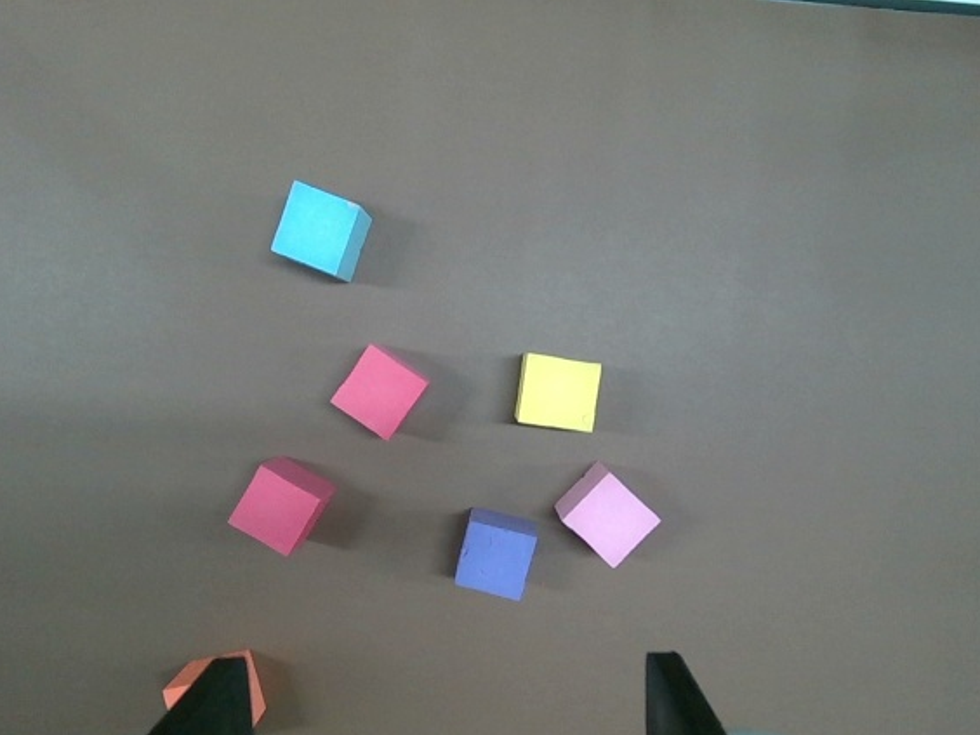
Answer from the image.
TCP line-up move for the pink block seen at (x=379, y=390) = left: 3.2 inches; up: 1.4 inches
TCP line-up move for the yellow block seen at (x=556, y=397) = right: 2.7 inches; up: 1.2 inches
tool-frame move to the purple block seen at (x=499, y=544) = right: 0.8 inches; down: 3.8 inches; forward: 15.8 inches
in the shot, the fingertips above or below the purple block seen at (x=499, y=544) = below
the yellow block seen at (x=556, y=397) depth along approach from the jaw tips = 15.9 inches
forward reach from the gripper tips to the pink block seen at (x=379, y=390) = 16.0 inches
